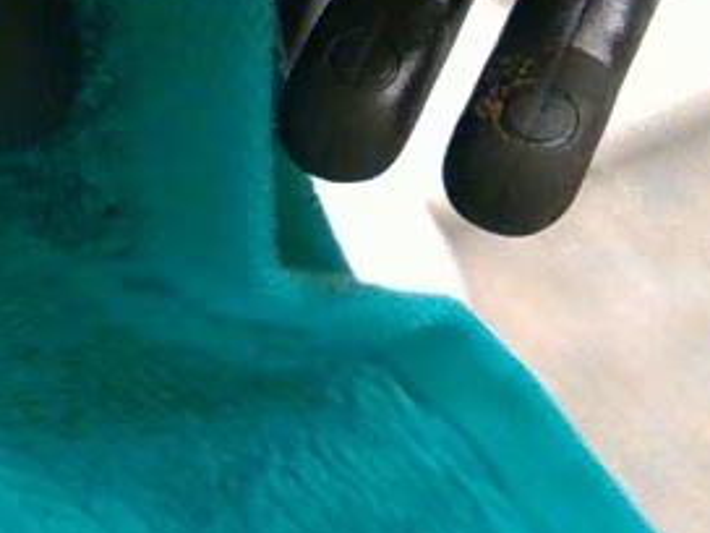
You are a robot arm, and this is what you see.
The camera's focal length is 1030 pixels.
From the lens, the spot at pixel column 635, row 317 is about 31 inches away.
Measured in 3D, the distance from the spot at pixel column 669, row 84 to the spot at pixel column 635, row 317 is 7 inches.
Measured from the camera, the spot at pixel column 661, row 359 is 29 inches away.
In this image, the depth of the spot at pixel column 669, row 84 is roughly 32 inches.
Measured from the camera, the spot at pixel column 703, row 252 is 31 inches away.
